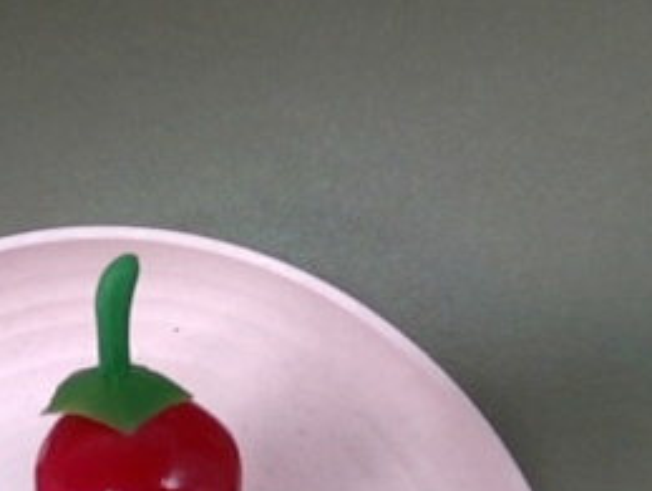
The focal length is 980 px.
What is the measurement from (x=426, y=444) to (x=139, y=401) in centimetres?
8.7

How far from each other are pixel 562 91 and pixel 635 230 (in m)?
0.036

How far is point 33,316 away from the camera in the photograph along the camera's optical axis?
216mm

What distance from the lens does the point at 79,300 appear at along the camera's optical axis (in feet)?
0.708

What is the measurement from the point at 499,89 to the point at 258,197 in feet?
0.205

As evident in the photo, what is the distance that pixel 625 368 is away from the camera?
230mm

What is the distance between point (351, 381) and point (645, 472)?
71 millimetres

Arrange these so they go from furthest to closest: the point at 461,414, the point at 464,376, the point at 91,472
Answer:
the point at 464,376, the point at 461,414, the point at 91,472

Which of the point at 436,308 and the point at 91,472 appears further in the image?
the point at 436,308

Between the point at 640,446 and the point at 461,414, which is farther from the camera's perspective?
the point at 640,446

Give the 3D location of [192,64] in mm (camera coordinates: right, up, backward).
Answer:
(-33, 44, -235)

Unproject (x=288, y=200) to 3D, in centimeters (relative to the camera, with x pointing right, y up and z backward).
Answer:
(-0.9, 1.1, -23.2)

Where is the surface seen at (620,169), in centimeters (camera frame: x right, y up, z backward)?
(6.7, 1.7, -23.6)

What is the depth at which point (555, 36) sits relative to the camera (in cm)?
23.9

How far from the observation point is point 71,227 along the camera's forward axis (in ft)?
0.681

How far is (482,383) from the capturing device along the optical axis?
0.227 m

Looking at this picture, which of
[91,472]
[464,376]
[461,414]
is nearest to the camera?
[91,472]

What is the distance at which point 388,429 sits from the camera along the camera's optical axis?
8.37 inches

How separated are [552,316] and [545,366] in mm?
12

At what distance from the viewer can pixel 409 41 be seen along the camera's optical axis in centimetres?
23.8

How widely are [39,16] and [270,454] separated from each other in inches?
4.75

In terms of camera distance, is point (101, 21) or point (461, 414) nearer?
point (461, 414)

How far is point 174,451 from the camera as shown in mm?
135
